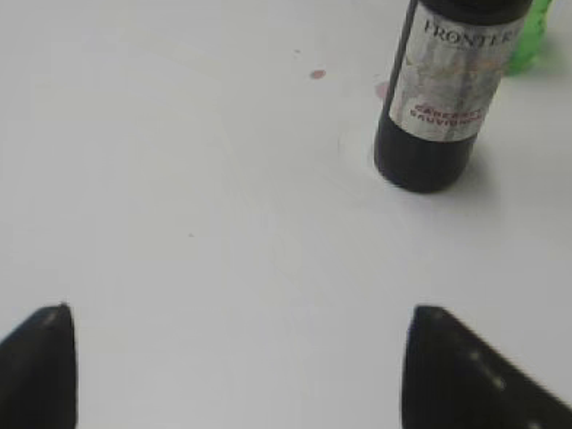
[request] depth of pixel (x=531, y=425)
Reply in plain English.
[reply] Roughly 8.6 centimeters.
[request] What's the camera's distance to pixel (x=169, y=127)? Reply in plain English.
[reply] That's 48.9 centimeters.
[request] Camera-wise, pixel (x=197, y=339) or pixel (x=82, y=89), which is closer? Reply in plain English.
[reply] Pretty sure it's pixel (x=197, y=339).
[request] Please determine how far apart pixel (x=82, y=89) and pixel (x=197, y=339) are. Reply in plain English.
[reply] The distance is about 22.5 centimeters.
